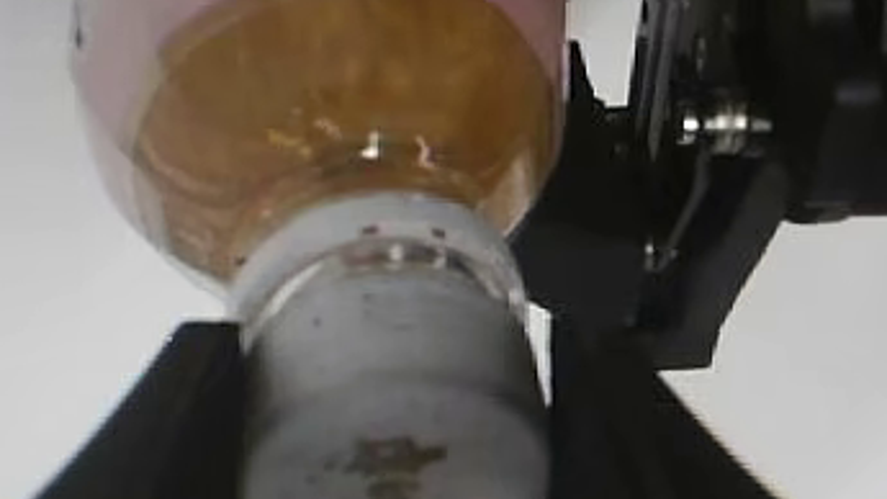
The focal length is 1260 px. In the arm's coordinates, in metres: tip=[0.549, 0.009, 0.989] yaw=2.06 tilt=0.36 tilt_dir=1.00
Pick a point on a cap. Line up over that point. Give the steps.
Cap: at (394, 466)
Where the gripper would land: (400, 426)
Offset right in the picture ≈ -0.002 m
Offset up in the picture ≈ 0.009 m (measured parallel to the ground, though from here the point appears below the landing spot)
Picture right, in the arm's axes = (cos(yaw), sin(yaw)) = (cos(2.06), sin(2.06)) = (-0.470, 0.883)
Picture up, in the arm's axes = (-sin(yaw), cos(yaw)) = (-0.883, -0.470)
Move = offset right × picture right + offset up × picture up = -0.002 × (-0.470, 0.883) + 0.009 × (-0.883, -0.470) = (-0.007, -0.006) m
New position = tip + move = (0.549, 0.009) + (-0.007, -0.006) = (0.542, 0.003) m
Distance to move = √((-0.007)² + (-0.006)²) = 0.009 m
Lined up before the move (within 0.02 m)? 0.009 < 0.02, so yes
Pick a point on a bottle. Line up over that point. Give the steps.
Bottle: at (332, 81)
Where the gripper would land: (400, 426)
Offset right in the picture ≈ -0.001 m
Offset up in the picture ≈ 0.017 m
Picture right, in the arm's axes = (cos(yaw), sin(yaw)) = (cos(2.06), sin(2.06)) = (-0.470, 0.883)
Picture up, in the arm's axes = (-sin(yaw), cos(yaw)) = (-0.883, -0.470)
Move = offset right × picture right + offset up × picture up = -0.001 × (-0.470, 0.883) + 0.017 × (-0.883, -0.470) = (-0.015, -0.009) m
New position = tip + move = (0.549, 0.009) + (-0.015, -0.009) = (0.534, 0.000) m
Distance to move = √((-0.015)² + (-0.009)²) = 0.017 m
Lined up before the move (within 0.02 m)? 0.017 < 0.02, so yes
